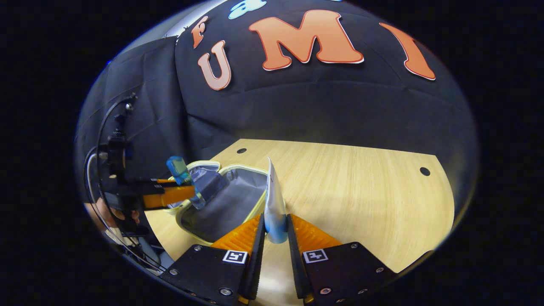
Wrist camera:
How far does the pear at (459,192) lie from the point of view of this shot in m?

no pear in this image

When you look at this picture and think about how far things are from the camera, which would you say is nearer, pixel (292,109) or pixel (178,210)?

pixel (178,210)

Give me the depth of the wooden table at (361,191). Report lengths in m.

approximately 0.321m

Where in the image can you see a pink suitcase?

can't see any pink suitcase

